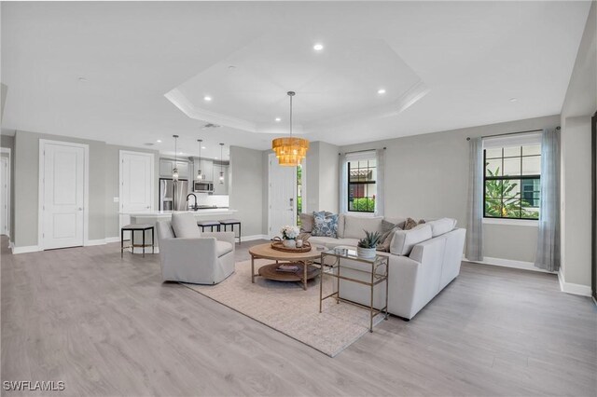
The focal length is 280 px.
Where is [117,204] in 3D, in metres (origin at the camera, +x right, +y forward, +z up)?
(-4.79, 7.33, -0.16)

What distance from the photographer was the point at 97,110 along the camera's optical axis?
4387mm

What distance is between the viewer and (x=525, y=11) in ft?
6.74

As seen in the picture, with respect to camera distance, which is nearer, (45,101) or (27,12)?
(27,12)

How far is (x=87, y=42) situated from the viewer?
2510mm

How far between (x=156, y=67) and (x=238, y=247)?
446 cm

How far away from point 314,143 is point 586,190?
478 cm

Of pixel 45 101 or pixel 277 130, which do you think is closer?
pixel 45 101

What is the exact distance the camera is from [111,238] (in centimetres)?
717

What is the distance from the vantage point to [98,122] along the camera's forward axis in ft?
16.8

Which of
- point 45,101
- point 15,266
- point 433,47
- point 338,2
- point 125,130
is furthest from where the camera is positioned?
point 125,130

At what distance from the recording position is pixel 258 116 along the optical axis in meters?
5.28

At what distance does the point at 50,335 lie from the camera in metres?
2.45

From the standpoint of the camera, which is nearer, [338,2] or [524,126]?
[338,2]

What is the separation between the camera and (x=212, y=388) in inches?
71.4

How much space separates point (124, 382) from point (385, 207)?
573 centimetres

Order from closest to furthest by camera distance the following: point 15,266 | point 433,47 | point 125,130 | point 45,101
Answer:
point 433,47 < point 45,101 < point 15,266 < point 125,130

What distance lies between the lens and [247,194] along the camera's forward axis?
7699 mm

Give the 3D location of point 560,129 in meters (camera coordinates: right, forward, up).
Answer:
(4.19, 4.44, 1.11)

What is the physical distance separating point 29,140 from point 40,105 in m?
2.40

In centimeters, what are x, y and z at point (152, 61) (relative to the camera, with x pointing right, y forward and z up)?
(-151, 286, 141)

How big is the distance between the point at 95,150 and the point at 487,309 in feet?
27.1

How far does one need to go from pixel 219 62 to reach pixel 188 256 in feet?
8.22
